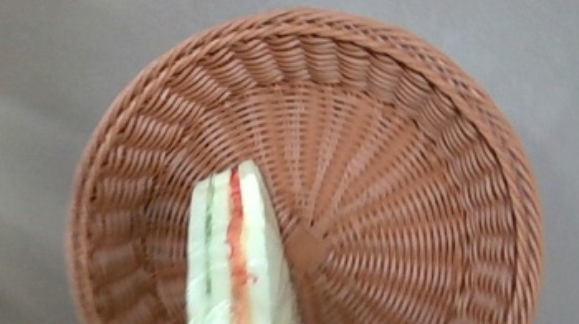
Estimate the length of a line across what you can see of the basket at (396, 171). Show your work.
Actual size ≈ 28.9 cm
Opposite edges: (73, 207), (538, 279)
Apparent size = √((538 - 73)² + (279 - 207)²) = 471 px
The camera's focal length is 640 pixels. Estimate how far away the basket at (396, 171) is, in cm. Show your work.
Depth = focal length · actual size / apparent size = 640 · 28.9 / 471 = 39.3 cm
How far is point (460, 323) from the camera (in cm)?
42.5
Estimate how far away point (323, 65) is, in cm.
39.7
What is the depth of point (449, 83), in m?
0.372
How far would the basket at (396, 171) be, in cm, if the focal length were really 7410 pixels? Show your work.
Depth = focal length · actual size / apparent size = 7410 · 28.9 / 471 = 454.7 cm
